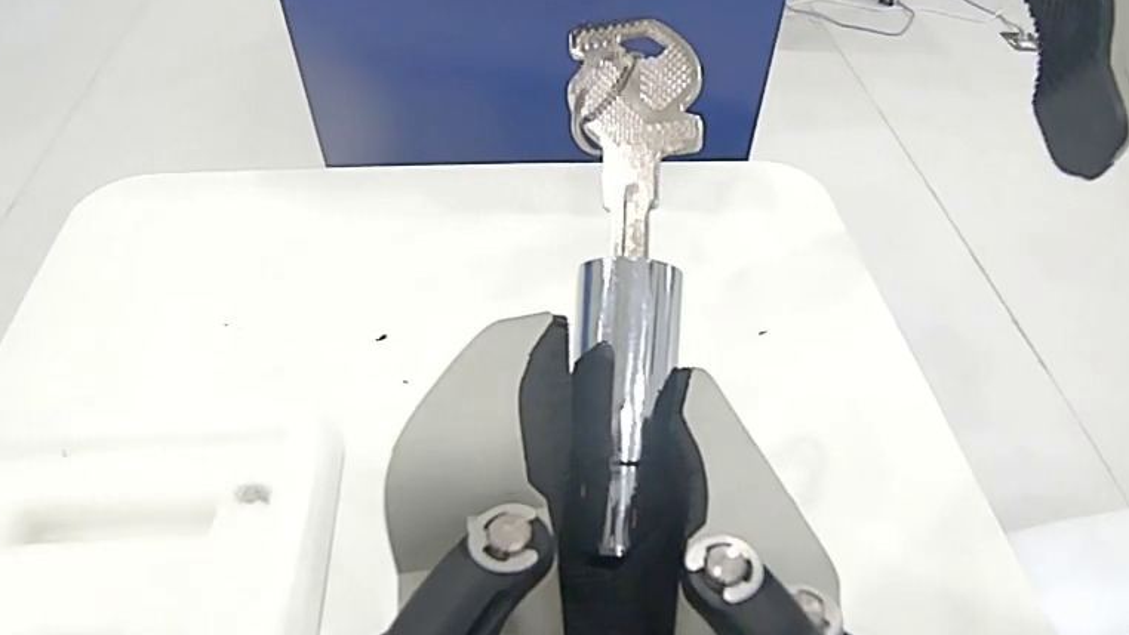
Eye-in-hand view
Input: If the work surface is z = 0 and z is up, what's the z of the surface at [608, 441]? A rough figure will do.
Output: 26 centimetres
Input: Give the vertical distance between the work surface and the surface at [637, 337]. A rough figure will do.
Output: 26 centimetres
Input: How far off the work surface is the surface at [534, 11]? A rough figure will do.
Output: 10 centimetres
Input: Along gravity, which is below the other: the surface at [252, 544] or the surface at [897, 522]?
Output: the surface at [897, 522]
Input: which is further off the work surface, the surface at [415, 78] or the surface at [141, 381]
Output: the surface at [415, 78]
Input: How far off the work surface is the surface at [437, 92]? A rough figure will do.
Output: 3 centimetres
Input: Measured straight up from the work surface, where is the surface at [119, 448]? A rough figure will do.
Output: 3 centimetres
